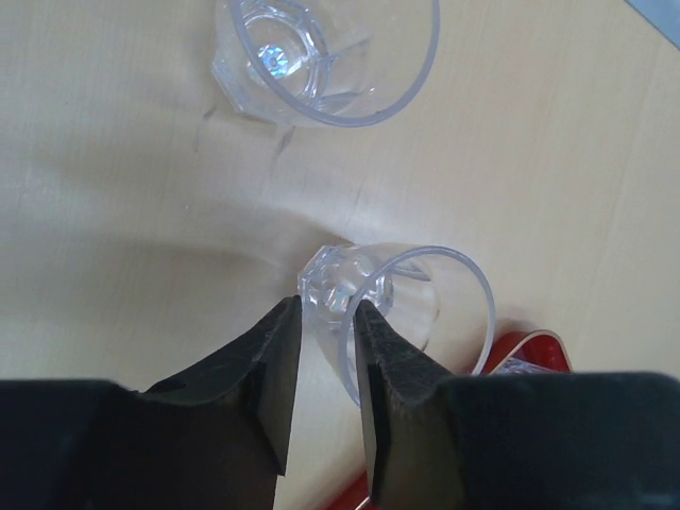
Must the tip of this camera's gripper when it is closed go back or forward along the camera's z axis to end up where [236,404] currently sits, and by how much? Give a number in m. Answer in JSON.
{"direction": "back", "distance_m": 0.084}

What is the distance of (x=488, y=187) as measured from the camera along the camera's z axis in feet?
0.782

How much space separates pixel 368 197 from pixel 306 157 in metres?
0.037

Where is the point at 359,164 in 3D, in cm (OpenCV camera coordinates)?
(0.8, -4.6, 19.9)

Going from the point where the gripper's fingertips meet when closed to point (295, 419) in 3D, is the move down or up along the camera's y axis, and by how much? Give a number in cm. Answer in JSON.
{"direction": "down", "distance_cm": 6.3}

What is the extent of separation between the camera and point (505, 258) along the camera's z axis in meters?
0.255

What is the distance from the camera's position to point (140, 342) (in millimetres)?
168

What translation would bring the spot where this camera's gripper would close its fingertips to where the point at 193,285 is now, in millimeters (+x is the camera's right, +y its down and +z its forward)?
(-57, -6, 24)

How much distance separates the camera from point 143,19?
0.490 ft

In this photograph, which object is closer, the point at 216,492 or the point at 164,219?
the point at 216,492

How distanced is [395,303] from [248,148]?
108 mm

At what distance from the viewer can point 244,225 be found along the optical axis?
179 millimetres

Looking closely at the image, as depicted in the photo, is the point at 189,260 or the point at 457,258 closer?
the point at 189,260

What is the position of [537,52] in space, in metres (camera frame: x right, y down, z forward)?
(0.112, -0.121, 0.238)

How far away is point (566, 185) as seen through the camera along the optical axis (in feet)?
0.885

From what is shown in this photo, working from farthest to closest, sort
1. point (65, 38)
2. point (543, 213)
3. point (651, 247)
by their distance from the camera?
point (651, 247), point (543, 213), point (65, 38)

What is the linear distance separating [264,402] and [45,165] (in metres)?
0.123

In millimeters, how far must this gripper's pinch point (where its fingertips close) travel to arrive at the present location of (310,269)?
50

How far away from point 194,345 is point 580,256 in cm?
25.8

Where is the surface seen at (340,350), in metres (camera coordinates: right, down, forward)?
(-0.001, 0.044, 0.203)

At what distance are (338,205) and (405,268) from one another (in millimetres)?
52

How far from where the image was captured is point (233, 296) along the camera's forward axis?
182 mm

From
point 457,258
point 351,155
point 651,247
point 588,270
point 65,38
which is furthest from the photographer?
point 651,247

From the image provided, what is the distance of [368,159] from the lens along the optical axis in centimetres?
20.1

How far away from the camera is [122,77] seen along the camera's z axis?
0.150 metres

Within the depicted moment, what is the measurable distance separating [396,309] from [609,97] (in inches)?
8.18
